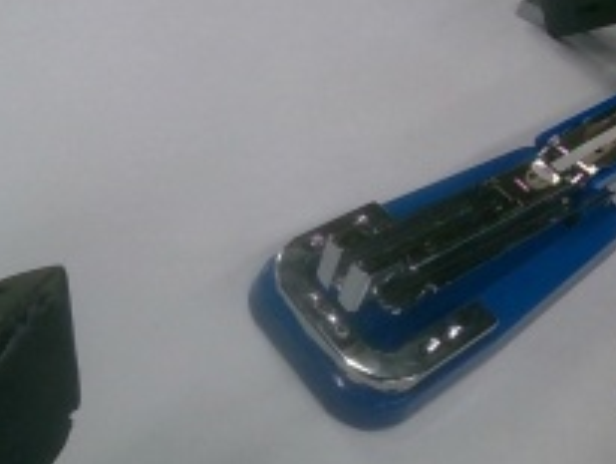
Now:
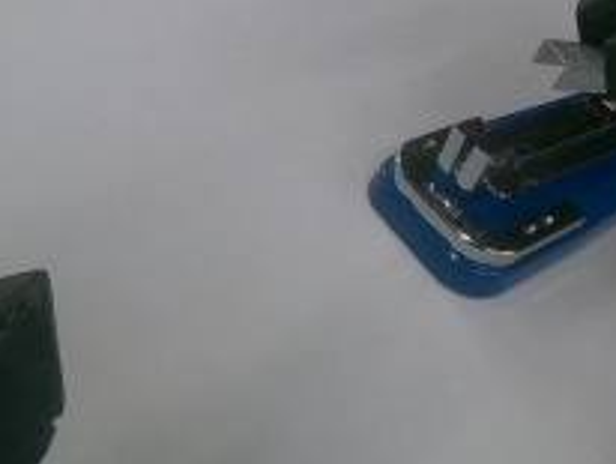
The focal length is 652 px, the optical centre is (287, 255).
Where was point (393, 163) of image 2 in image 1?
[274, 265]
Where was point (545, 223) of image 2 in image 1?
[449, 336]
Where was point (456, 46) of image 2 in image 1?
[363, 104]
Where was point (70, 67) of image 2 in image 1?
out of view
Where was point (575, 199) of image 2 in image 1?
[486, 299]
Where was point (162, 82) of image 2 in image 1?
[12, 171]
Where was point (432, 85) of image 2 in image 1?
[333, 153]
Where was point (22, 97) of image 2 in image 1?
out of view
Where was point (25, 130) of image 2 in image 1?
out of view
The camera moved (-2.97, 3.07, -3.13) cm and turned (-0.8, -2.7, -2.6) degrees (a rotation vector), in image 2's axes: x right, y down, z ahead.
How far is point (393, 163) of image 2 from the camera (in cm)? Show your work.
Match in image 1: (274, 265)
Lens distortion: small
Without the rotation = (274, 265) rotated by (0.8, 2.7, 2.6) degrees = (304, 256)
Parallax in y = 256 - 163 = 93 px
Pixels from centre = 256 - 255 = 1 px
Depth = (focal length × move down - pixels from centre × move ahead) / parallax = (652 × 3.07 - 1 × (-3.13)) / 93 = (2001.64 - (-3.13)) / 93 = 2004.77 / 93 = 21.6 cm
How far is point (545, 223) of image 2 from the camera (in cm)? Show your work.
Match in image 1: (449, 336)
Lens distortion: small
Without the rotation = (449, 336) rotated by (0.8, 2.7, 2.6) degrees = (478, 336)
Parallax in y = 336 - 223 = 113 px
Pixels from centre = 336 - 255 = 81 px
Depth = (focal length × move down - pixels from centre × move ahead) / parallax = (652 × 3.07 - 81 × (-3.13)) / 113 = (2001.64 - (-253.53)) / 113 = 2255.17 / 113 = 20.0 cm
